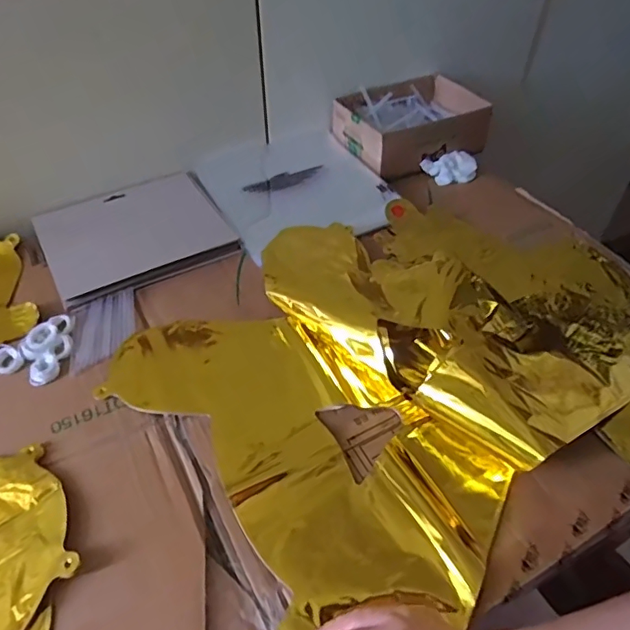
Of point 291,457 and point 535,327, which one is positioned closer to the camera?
point 291,457

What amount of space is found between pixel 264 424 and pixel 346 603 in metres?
0.15

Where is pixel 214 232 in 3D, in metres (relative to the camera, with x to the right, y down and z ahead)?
(-0.136, -0.111, 0.702)

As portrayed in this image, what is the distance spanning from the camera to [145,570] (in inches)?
14.49

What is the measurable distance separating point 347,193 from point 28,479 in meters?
0.48

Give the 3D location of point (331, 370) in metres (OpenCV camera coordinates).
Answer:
(0.015, 0.051, 0.481)

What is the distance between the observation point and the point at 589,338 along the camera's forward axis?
1.660ft

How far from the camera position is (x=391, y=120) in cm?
74.4

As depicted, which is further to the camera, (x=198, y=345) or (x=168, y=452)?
(x=198, y=345)

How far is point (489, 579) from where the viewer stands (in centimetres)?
37.1

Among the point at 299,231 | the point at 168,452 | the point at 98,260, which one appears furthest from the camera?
the point at 98,260

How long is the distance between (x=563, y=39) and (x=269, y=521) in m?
1.46

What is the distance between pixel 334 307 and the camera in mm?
478

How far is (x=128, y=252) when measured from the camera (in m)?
0.68

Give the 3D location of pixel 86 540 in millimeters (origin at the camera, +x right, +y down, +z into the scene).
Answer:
(-165, 163, 377)

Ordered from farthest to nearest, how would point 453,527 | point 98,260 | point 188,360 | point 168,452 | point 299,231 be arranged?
point 98,260, point 299,231, point 188,360, point 168,452, point 453,527

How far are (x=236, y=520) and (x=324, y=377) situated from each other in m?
0.14

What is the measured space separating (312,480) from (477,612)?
14.6cm

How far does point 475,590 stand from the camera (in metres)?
0.36

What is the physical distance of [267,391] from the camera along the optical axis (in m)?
0.47

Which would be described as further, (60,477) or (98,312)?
(98,312)

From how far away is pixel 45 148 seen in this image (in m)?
0.67

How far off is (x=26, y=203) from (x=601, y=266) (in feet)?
2.31
